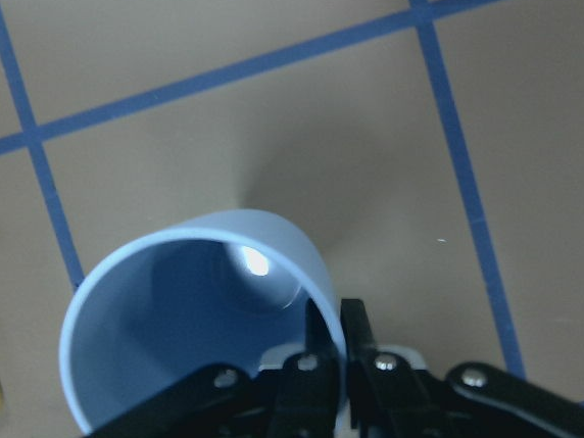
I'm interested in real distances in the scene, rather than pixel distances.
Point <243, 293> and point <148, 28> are 16.0 centimeters apart.
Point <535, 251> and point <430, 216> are 6.2 centimeters apart.
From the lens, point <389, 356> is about 11.9 centimeters away.
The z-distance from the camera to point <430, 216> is 26.9 centimeters.
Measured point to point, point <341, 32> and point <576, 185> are 15.4 centimeters apart.
